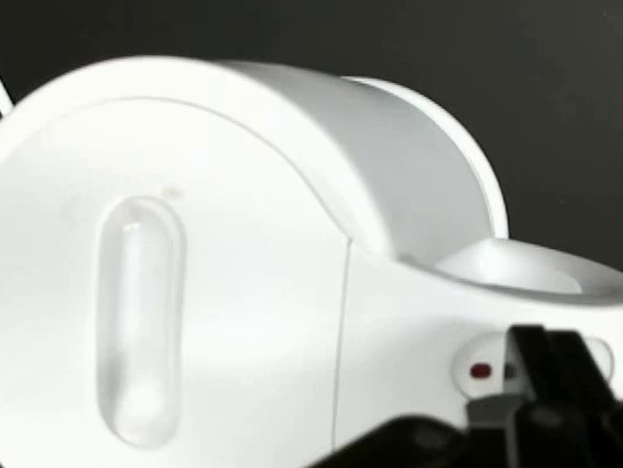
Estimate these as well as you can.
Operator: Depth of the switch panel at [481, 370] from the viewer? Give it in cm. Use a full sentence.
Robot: The switch panel at [481, 370] appears at a camera distance of 18.2 cm.
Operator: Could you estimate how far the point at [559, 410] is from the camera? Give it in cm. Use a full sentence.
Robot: The depth of the point at [559, 410] is 12.5 cm.
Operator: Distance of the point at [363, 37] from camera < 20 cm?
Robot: no
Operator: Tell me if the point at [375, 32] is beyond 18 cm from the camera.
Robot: yes
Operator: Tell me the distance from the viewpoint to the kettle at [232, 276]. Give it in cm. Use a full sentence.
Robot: The depth of the kettle at [232, 276] is 19.3 cm.
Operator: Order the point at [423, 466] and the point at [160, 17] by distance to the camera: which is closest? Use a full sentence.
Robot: The nearer to the camera, of the point at [423, 466] and the point at [160, 17], is the point at [423, 466].
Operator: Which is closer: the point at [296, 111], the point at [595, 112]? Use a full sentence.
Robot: When the point at [296, 111] and the point at [595, 112] are compared by distance to the camera, the closer is the point at [296, 111].
